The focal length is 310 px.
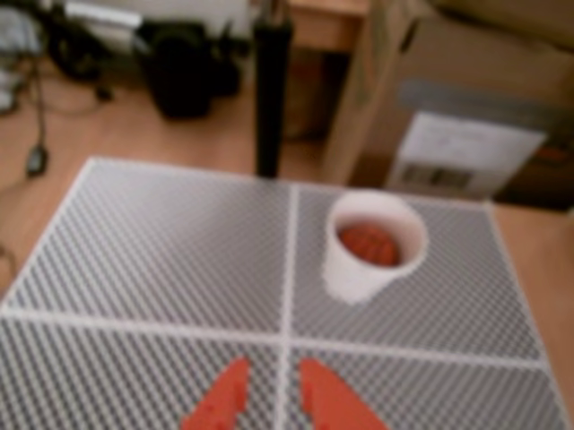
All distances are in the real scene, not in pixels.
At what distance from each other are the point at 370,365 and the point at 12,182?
0.95 metres

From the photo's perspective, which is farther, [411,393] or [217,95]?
[217,95]

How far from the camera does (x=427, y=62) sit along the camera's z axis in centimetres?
45.5

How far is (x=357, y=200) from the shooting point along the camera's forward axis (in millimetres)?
318

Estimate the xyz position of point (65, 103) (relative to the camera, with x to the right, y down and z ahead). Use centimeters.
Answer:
(-68.6, -36.4, 97.2)

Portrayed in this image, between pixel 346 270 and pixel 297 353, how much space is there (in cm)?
9.6

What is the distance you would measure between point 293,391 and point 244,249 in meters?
0.15

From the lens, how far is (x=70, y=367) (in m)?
0.27

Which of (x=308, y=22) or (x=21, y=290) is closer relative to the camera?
(x=21, y=290)

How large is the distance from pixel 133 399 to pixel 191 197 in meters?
0.22

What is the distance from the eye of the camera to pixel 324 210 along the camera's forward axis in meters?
0.40

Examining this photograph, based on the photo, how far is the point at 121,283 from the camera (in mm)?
320

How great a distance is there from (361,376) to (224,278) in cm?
16.8

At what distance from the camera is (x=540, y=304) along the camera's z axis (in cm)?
37.1

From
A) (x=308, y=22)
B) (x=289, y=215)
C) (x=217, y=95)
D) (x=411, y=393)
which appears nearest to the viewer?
(x=411, y=393)

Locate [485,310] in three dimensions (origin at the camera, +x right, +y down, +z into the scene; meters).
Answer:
(0.227, 0.103, 0.354)

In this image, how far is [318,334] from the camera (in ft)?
1.04

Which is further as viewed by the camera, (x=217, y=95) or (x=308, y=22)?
(x=217, y=95)

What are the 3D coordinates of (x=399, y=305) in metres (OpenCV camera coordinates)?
(0.126, 0.095, 0.344)

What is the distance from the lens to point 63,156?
2.840ft

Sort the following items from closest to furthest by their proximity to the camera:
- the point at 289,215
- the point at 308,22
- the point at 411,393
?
the point at 411,393, the point at 289,215, the point at 308,22

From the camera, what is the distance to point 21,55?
1.05 m

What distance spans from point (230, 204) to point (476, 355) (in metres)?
0.32
